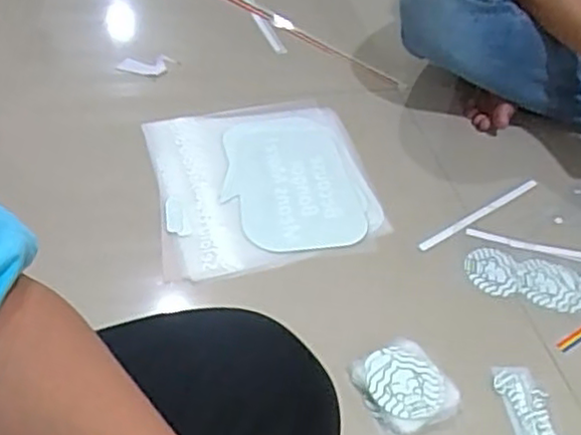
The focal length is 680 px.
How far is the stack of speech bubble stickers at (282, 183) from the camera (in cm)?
85.2
